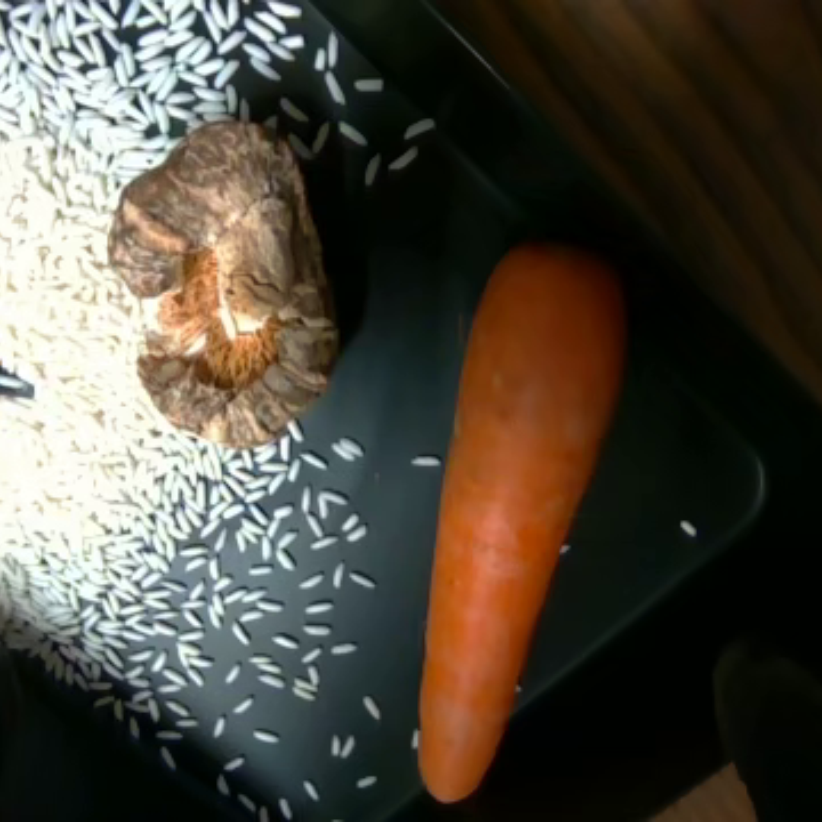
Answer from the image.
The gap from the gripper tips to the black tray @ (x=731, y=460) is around 117 millimetres.
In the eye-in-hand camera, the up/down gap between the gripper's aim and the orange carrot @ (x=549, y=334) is 26 millimetres up.
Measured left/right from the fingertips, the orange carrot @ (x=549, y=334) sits 33 millimetres to the right.
